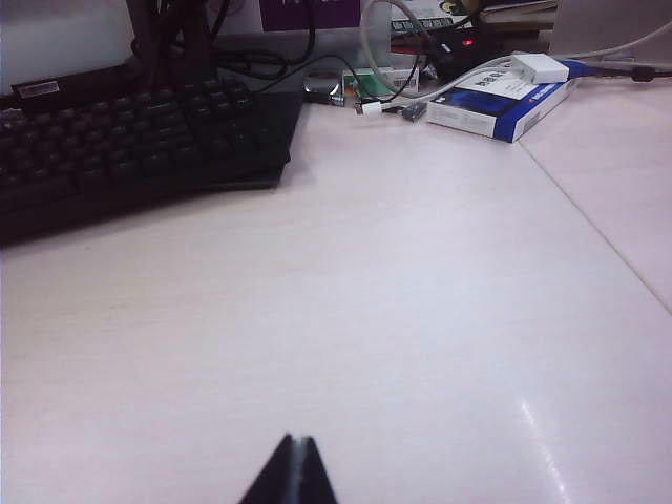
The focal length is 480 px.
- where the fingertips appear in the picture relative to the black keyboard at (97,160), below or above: below
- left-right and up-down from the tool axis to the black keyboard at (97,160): left: 18.7 cm; down: 3.8 cm
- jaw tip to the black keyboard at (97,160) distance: 35.2 cm
